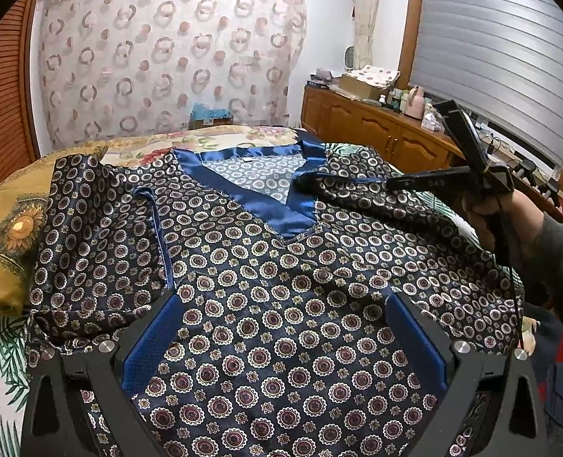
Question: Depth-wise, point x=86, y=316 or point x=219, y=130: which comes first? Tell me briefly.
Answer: Pretty sure it's point x=86, y=316.

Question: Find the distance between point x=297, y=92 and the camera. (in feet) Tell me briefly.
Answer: The depth is 6.7 ft.

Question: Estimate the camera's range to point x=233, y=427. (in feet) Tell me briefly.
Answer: Maybe 0.4 ft.

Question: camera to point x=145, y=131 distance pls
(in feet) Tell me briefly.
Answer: Estimated at 5.5 ft.

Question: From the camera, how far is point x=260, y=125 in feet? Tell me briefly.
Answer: It's about 6.8 ft away.

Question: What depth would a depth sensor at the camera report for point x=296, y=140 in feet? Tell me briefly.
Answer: 4.4 ft.

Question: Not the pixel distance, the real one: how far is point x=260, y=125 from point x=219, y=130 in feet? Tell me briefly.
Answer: Somewhere around 2.8 ft.

